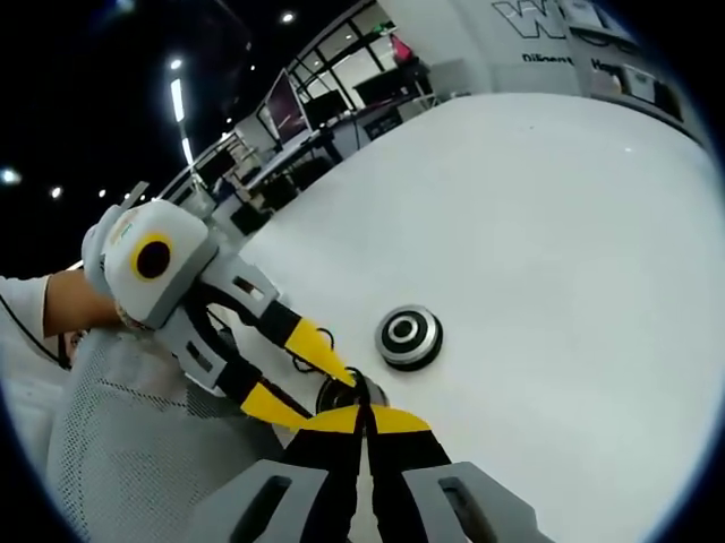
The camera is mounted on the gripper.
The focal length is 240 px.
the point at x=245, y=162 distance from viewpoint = 348.3 centimeters.
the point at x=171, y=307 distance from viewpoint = 12.0 centimeters.
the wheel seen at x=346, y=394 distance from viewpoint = 13.7 centimeters.
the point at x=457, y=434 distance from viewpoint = 10.8 centimeters.
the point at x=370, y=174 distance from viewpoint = 42.8 centimeters.
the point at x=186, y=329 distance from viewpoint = 12.1 centimeters.
